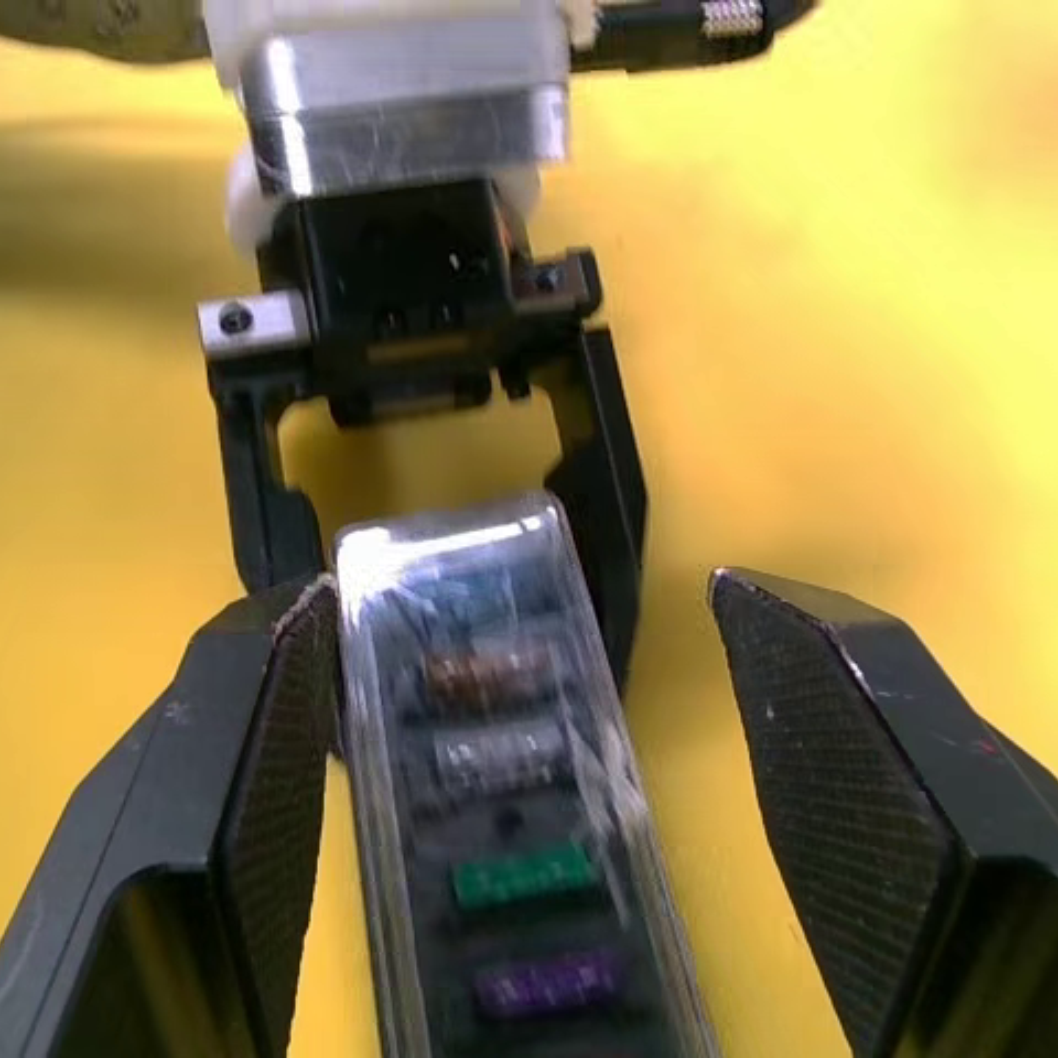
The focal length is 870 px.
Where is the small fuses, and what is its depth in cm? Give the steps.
Pixel: (516, 871)
Endpoints: (454, 892), (592, 863)
Apparent size = sqrt((592 - 454)**2 + (892 - 863)**2) = 141 px
True size ~ 1.9 cm
Depth = focal length * true size / apparent size = 870 * 1.9 / 141 = 11.7 cm
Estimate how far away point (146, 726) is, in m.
0.068
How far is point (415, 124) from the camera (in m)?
0.109
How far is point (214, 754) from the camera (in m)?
0.065
